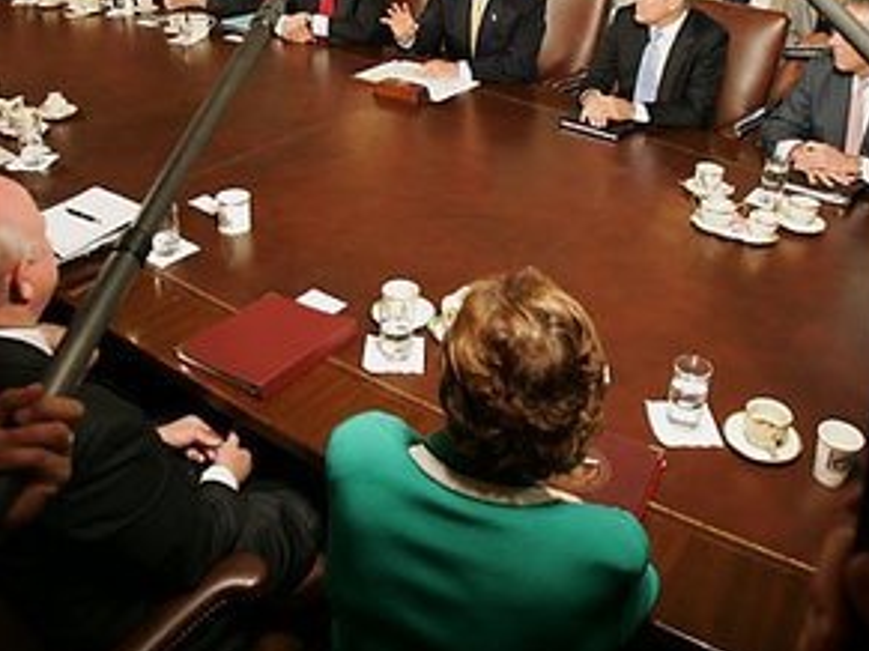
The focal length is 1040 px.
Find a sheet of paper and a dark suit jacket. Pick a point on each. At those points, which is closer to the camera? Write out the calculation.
Sheet of paper: at (416, 79), depth ~ 344.4 cm
Dark suit jacket: at (103, 503), depth ~ 166.1 cm
Comparison: 166.1 < 344.4
Closer to the camera: dark suit jacket
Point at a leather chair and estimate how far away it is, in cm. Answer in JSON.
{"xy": [568, 13], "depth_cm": 404.3}
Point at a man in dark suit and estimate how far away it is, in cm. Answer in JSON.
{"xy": [855, 111], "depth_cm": 311.2}
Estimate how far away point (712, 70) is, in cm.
346.3
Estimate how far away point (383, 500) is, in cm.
150.3
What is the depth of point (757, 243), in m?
2.43
